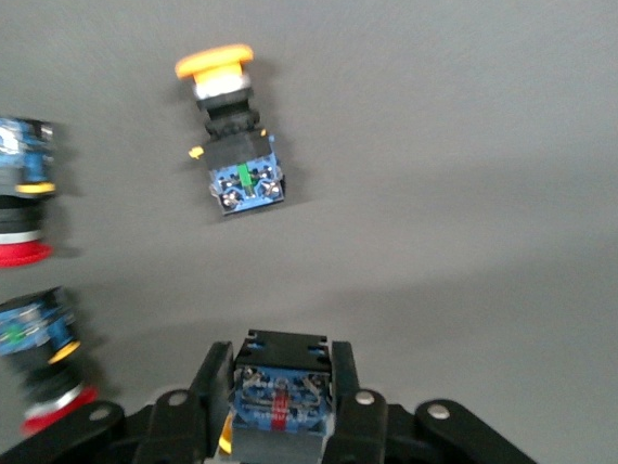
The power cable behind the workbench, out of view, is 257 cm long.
[request] Would point (224, 166) be more than 40 centimetres from the camera in this shot?
[reply] no
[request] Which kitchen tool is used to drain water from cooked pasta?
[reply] A colander
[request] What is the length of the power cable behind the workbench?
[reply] 257 cm
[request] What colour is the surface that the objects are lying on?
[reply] The surface is grey.
[request] Along the viewing direction, how far away is the yellow button seen at (216, 62)? (Unit: centimeters) Just the number.
[reply] 19.0
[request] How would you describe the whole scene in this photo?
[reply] Several push-button switches with black and blue bodies lie on a plain grey surface. One near the top has a yellow-orange cap, and two at the left edge have red caps. At the bottom, a black gripper has another blue and black part between its jaws.
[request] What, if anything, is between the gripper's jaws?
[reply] A blue and black switch part with a red piece in its middle is between the jaws.
